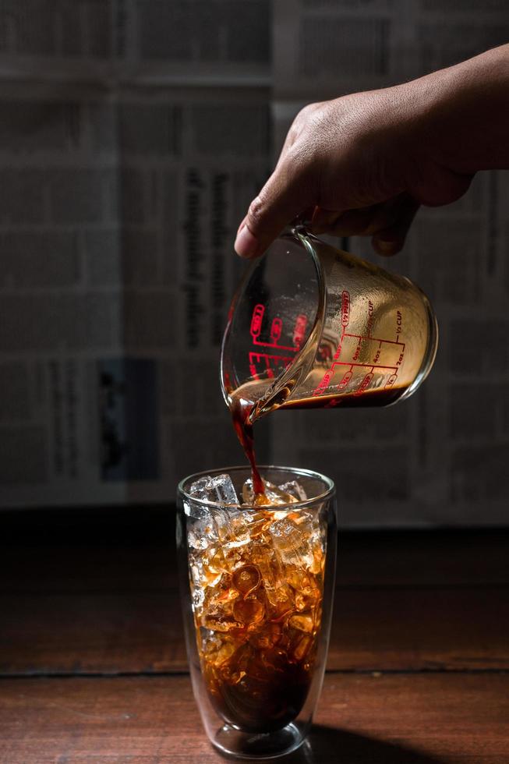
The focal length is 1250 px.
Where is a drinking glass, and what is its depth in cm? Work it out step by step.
Pixel: (256, 610)
Edges: (254, 757), (261, 467)
Size in the image = sqrt((261 - 254)^2 + (757 - 467)^2) = 290 px
True size ≈ 14.0 cm
Distance from the camera = focal length * true size / size in the image = 1250 * 14.0 / 290 = 60.3 cm
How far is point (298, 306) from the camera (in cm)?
65.9
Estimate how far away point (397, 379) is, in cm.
63.7
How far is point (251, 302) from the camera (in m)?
0.664
